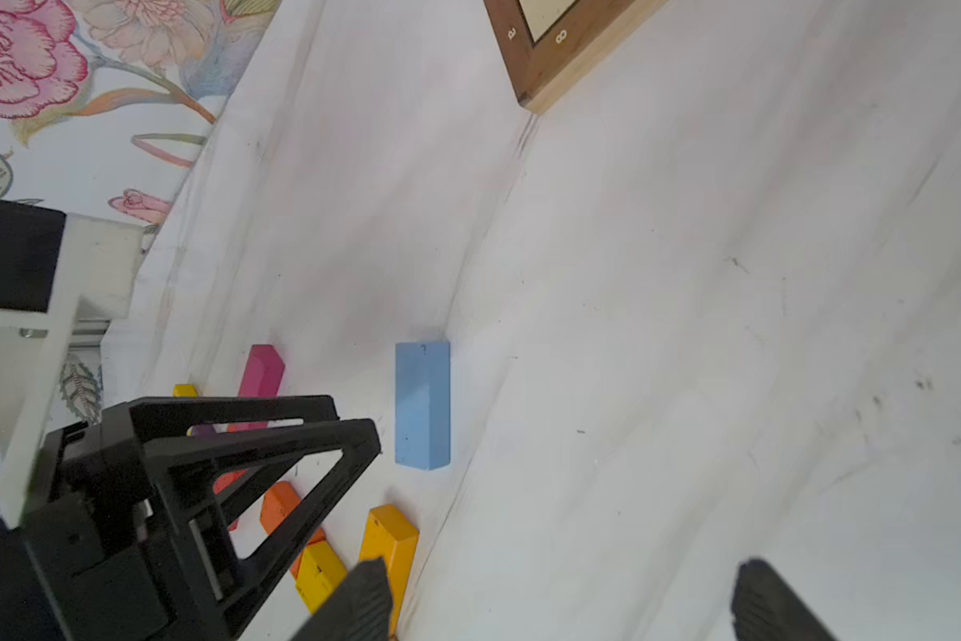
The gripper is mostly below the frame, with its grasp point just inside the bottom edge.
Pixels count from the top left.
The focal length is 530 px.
The gripper needs to line up with the magenta block at pixel (262, 373); what side-to-side move does that take? I need it in inches. Roughly is fine. Answer in a sentence.
The lateral shift required before the jaws line up with the magenta block at pixel (262, 373) is 9in left.
